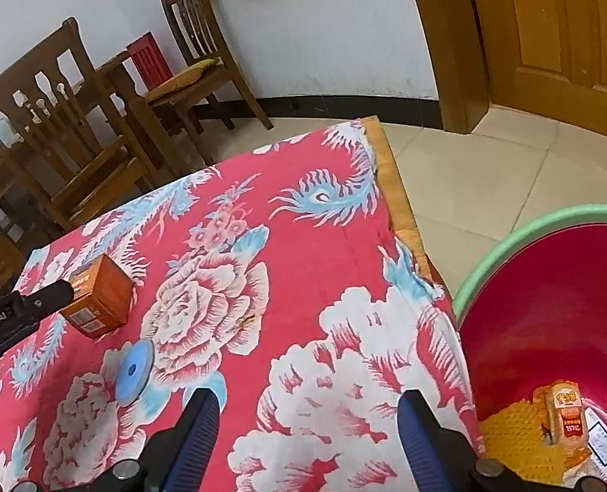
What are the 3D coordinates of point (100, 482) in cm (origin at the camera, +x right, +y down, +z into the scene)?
(-4.6, 5.0, 6.1)

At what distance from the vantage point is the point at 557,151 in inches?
40.49

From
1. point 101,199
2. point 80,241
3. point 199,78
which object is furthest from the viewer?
point 199,78

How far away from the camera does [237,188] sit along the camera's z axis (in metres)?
0.357

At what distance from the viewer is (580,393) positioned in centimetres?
30.2

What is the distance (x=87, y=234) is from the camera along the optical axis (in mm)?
445

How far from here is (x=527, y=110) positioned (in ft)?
3.932

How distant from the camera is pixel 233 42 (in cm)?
167.3

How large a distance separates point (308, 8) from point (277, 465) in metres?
1.557

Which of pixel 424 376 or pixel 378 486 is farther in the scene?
pixel 424 376

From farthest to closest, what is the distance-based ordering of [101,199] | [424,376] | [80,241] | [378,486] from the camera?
[101,199] > [80,241] > [424,376] > [378,486]

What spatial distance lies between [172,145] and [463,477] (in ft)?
4.951

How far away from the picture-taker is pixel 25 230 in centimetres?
122.1

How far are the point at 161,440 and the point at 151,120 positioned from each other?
1.408 m

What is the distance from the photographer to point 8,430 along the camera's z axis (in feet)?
0.798

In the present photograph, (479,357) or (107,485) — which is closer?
(107,485)

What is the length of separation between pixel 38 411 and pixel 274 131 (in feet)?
5.682

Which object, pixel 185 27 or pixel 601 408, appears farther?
pixel 185 27

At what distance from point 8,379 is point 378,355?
1.309ft

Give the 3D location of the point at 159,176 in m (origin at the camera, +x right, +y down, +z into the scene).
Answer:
(-0.502, -0.255, 1.225)

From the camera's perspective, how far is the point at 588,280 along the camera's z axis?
234 millimetres

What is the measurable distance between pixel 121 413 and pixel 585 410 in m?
0.450

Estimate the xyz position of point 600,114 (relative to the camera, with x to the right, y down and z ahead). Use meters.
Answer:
(1.047, -0.527, 0.958)
